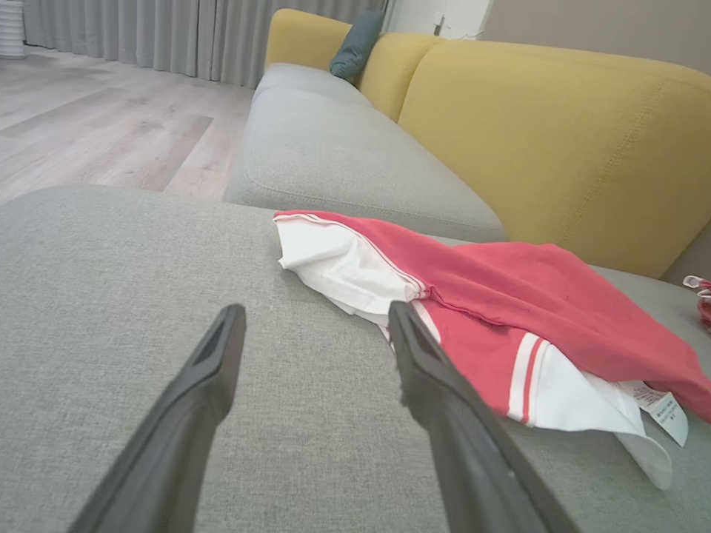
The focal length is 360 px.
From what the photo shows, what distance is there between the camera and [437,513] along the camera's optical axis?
0.19 m

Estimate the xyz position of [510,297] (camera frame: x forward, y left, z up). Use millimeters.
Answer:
(314, -128, -26)

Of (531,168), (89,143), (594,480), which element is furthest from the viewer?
(89,143)

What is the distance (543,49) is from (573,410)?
38.02 inches

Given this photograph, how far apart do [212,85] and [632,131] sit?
3.24 meters

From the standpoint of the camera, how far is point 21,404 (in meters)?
0.17

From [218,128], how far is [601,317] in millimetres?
2116

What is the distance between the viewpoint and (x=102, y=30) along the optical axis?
2893mm

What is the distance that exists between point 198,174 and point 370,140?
811mm

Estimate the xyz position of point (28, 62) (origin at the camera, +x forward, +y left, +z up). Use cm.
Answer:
(229.0, 230.8, 146.5)

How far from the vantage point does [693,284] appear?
1.601 feet

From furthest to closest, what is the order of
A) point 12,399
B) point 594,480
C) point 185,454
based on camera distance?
point 594,480 → point 12,399 → point 185,454

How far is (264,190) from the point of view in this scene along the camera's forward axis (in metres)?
0.61

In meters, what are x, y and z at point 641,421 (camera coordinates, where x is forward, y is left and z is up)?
(0.289, -0.220, -0.120)

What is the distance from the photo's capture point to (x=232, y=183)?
66.3 centimetres

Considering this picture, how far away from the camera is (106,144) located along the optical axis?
4.648ft

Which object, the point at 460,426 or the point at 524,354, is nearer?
the point at 460,426

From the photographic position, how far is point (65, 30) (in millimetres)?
2825

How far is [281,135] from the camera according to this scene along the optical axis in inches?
31.77

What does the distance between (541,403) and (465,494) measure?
9.03 inches

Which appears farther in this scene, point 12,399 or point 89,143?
point 89,143

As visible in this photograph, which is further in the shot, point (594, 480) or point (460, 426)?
point (594, 480)

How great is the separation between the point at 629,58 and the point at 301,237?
752mm
